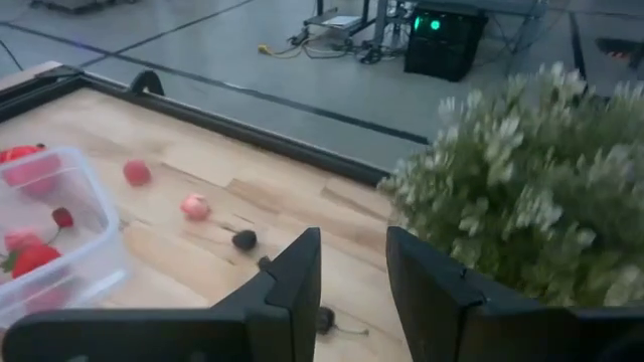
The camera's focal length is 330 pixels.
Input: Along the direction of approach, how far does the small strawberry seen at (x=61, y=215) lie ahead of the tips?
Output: 0.240 metres
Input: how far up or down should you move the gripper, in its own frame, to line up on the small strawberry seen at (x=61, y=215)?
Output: Down 0.111 metres
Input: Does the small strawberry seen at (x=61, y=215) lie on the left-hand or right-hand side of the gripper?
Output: Left
